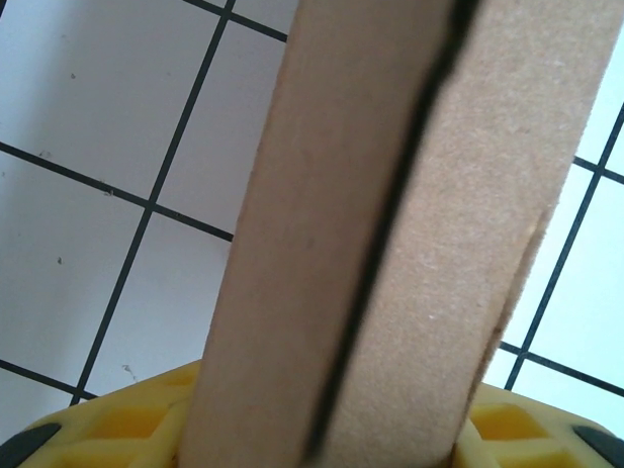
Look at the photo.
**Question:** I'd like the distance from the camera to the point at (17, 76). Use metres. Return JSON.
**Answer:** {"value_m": 0.189}

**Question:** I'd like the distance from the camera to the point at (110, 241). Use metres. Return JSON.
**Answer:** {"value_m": 0.193}

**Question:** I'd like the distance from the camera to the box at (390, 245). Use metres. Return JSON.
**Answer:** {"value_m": 0.048}

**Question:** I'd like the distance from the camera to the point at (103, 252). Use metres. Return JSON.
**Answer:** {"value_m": 0.193}

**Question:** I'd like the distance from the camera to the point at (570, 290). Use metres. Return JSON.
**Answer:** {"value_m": 0.200}

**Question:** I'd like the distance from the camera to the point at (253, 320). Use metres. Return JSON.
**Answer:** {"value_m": 0.064}

